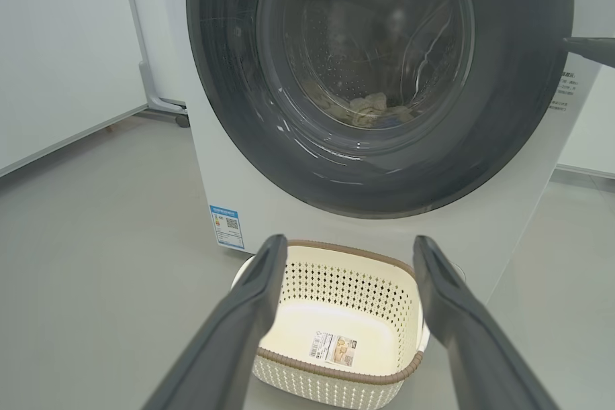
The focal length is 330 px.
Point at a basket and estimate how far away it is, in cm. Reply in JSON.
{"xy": [336, 285], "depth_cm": 62.5}
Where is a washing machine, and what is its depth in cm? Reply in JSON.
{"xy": [242, 184], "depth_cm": 61.5}
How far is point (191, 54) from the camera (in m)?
0.492
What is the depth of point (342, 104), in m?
0.545
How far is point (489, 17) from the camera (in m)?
0.341
